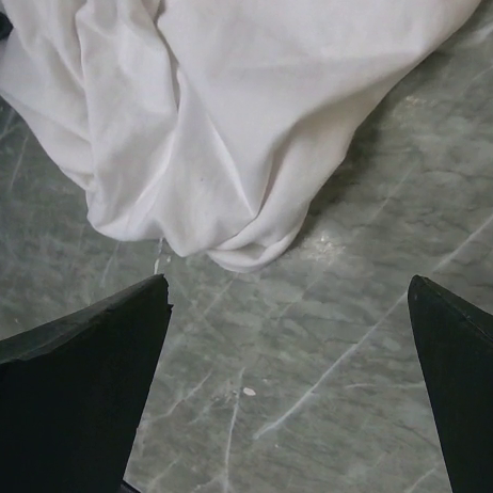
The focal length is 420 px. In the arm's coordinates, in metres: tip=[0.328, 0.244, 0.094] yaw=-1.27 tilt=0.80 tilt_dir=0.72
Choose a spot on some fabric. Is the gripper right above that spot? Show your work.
Fabric: pixel (201, 104)
Spot straight below the gripper: (350, 249)
Gap right in the picture ≈ -0.070 m
Gap up in the picture ≈ 0.073 m
Picture right, in the arm's axes = (cos(yaw), sin(yaw)) = (cos(-1.27), sin(-1.27)) = (0.296, -0.955)
Picture up, in the arm's axes = (-sin(yaw), cos(yaw)) = (0.955, 0.296)
Move = gap right * picture right + gap up * picture up = -0.070 * (0.296, -0.955) + 0.073 * (0.955, 0.296) = (0.049, 0.088) m
Target = tip + move = (0.328, 0.244) + (0.049, 0.088) = (0.377, 0.332) m
Distance to move = sqrt(0.049^2 + 0.088^2) = 0.101 m
Lined up (within 0.02 m)? 0.101 >= 0.02, so no
